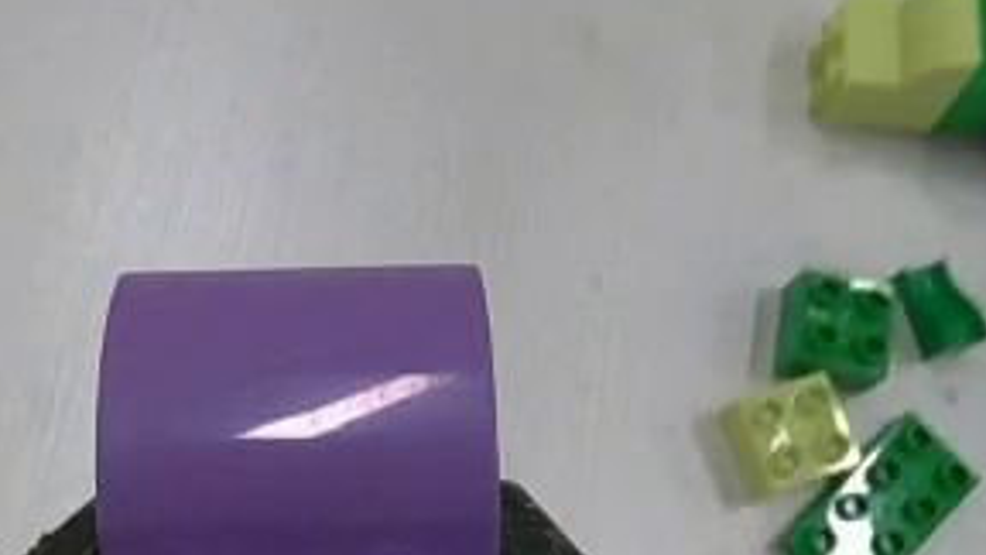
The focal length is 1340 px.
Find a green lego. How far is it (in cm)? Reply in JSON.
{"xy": [878, 515], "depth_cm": 42.1}
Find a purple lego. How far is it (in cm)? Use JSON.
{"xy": [299, 447], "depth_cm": 10.4}
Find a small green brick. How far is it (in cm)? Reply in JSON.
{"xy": [984, 101], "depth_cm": 44.6}
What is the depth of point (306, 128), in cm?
45.2
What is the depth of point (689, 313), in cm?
44.6
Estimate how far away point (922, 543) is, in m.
0.430
